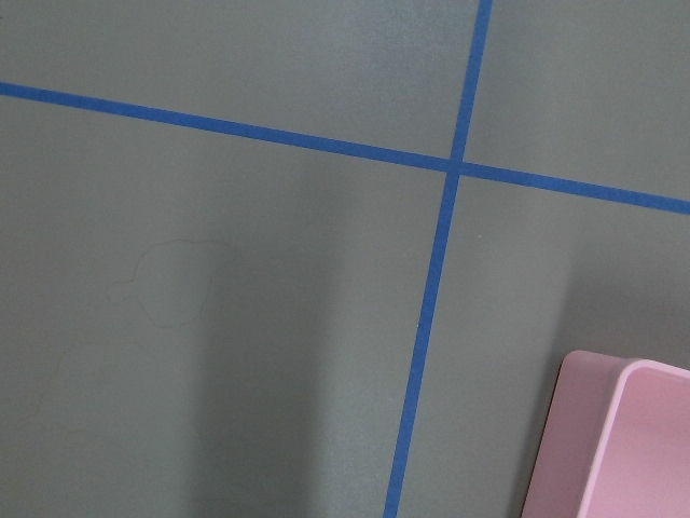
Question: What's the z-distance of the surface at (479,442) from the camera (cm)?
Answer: 37.1 cm

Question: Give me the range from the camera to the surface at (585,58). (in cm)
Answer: 37.5 cm

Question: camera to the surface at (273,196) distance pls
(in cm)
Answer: 38.4 cm

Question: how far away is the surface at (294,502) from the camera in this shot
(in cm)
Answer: 37.7 cm

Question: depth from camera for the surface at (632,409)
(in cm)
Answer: 36.3 cm

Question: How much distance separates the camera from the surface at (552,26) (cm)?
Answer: 37.7 cm

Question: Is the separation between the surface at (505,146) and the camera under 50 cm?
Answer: Yes

